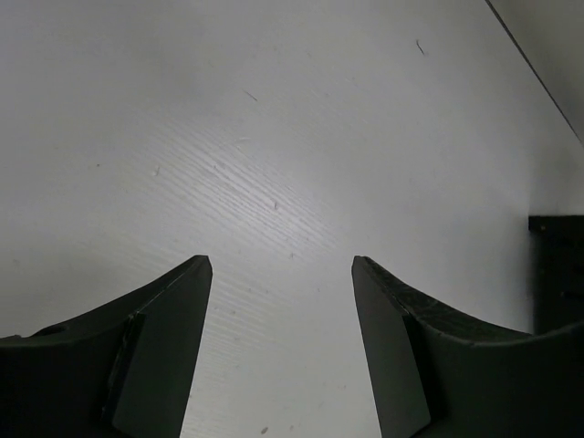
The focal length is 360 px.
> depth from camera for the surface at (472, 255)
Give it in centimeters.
39.7 cm
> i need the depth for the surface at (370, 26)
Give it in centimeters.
31.4 cm
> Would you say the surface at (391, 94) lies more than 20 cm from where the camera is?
Yes
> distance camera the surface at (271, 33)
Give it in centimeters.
26.6 cm
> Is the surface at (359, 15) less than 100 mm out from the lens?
No
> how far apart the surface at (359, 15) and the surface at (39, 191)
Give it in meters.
0.279 m
